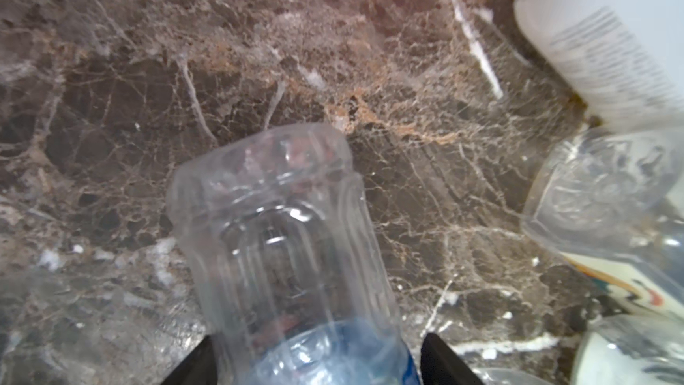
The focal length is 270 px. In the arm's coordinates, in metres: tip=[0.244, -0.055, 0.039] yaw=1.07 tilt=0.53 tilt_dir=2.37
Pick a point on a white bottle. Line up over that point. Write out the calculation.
White bottle: at (613, 24)
Spot straight below the gripper: (304, 316)
Error right in the image ≈ 0.110 m
Error up in the image ≈ 0.110 m
Image right, in the arm's axes = (cos(yaw), sin(yaw)) = (cos(1.07), sin(1.07)) = (0.480, 0.877)
Image up, in the arm's axes = (-sin(yaw), cos(yaw)) = (-0.877, 0.480)
Move = error right * image right + error up * image up = 0.110 * (0.480, 0.877) + 0.110 * (-0.877, 0.480) = (-0.044, 0.149) m
Goal = tip + move = (0.244, -0.055) + (-0.044, 0.149) = (0.200, 0.094) m
Length of the move = sqrt((-0.044)^2 + 0.149^2) = 0.155 m
Lined up already (within 0.02 m)? 0.155 >= 0.02, so no
